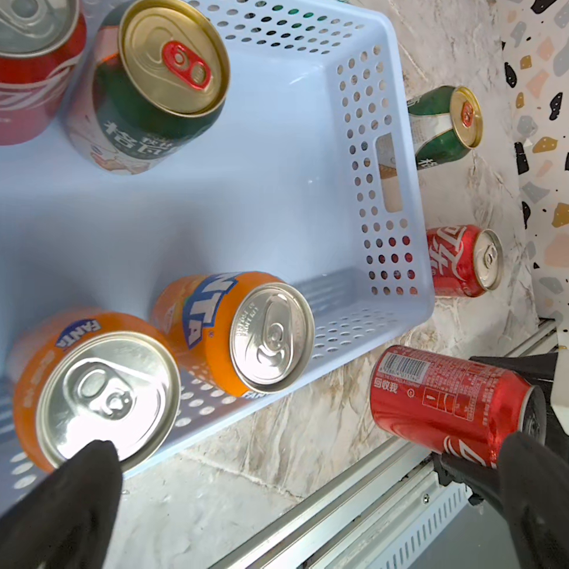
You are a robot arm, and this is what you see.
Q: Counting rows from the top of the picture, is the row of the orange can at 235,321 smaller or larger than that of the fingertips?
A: The row number is smaller for the orange can at 235,321.
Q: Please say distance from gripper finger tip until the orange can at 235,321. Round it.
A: Looks like 4 inches.
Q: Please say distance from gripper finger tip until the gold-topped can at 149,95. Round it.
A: Looks like 6 inches.
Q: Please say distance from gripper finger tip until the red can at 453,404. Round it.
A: Looks like 8 inches.
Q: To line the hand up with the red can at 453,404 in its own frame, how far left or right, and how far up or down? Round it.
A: The gripper should go 4 inches right and 5 inches down.
